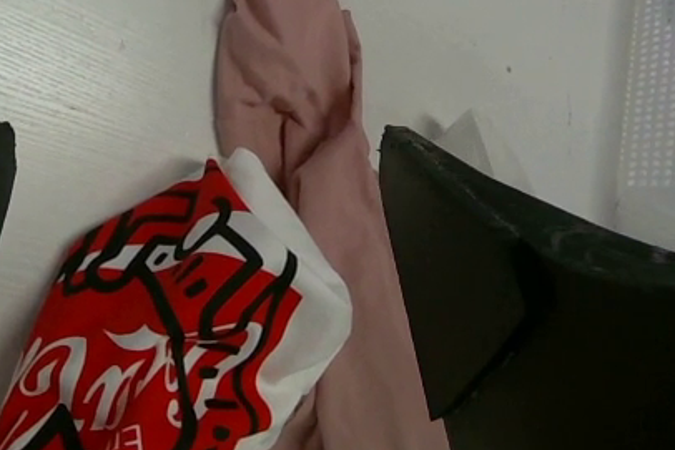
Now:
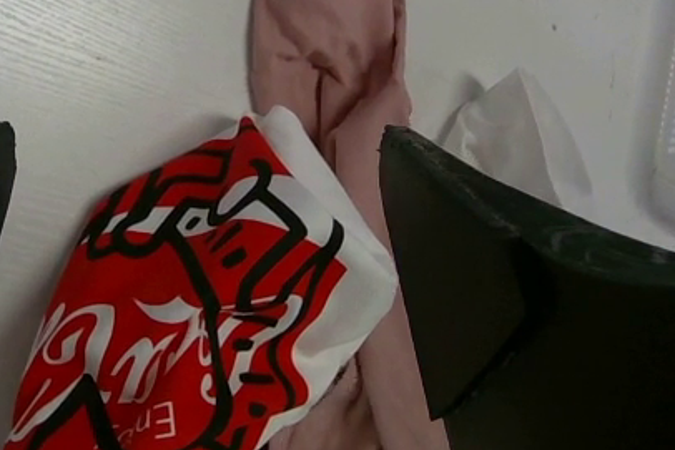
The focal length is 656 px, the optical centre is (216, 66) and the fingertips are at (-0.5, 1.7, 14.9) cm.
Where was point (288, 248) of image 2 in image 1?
[245, 278]
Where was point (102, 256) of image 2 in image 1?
[76, 292]
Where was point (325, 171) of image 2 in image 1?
[283, 207]
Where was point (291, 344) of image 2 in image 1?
[255, 371]
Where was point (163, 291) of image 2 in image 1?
[132, 322]
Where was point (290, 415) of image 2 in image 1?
[256, 440]
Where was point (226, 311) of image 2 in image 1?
[191, 339]
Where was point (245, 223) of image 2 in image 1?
[206, 256]
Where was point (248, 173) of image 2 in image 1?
[210, 210]
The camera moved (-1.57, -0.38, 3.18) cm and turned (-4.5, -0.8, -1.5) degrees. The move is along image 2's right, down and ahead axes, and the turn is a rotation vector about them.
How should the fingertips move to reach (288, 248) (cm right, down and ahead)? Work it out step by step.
Same point in image 1: (245, 278)
Lens distortion: small
Without the rotation = (245, 278) rotated by (4.5, 0.8, 1.5) degrees = (249, 223)
Disparity in x = 249 - 288 = -39 px
Pixels from centre = 249 - 216 = 33 px
Depth = (focal length × move right - pixels from centre × move ahead) / disparity = (656 × (-1.57) - 33 × 3.18) / (-39) = (-1029.92 - 104.94) / (-39) = -1134.86 / (-39) = 29.1 cm
Right of the camera = (x - centre x) × depth / focal length = (288 - 216) × 29.1 / 656 = 3.2 cm
Down from the camera = (y - centre y) × depth / focal length = (248 - 66) × 29.1 / 656 = 8.1 cm
From the fingertips = (right, down, depth) - fingertips = (3.2, 8.1, 29.1) - (-0.5, 1.7, 14.9) = (3.7, 6.4, 14.2) cm
Would the fingertips close on that exact spot? no
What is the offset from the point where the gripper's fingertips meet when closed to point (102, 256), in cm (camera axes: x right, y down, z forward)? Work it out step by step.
Same point in image 1: (76, 292)
Lens distortion: small
Without the rotation = (76, 292) rotated by (4.5, 0.8, 1.5) degrees = (84, 232)
Disparity in y = 232 - 256 = -24 px
Pixels from centre = 232 - 66 = 166 px
Depth = (focal length × move down - pixels from centre × move ahead) / disparity = (656 × (-0.38) - 166 × 3.18) / (-24) = (-249.28 - 527.88) / (-24) = -777.16 / (-24) = 32.4 cm
Right of the camera = (x - centre x) × depth / focal length = (102 - 216) × 32.4 / 656 = -5.6 cm
Down from the camera = (y - centre y) × depth / focal length = (256 - 66) × 32.4 / 656 = 9.4 cm
From the fingertips = (right, down, depth) - fingertips = (-5.6, 9.4, 32.4) - (-0.5, 1.7, 14.9) = (-5.1, 7.7, 17.5) cm
Would the fingertips close on that exact spot? no
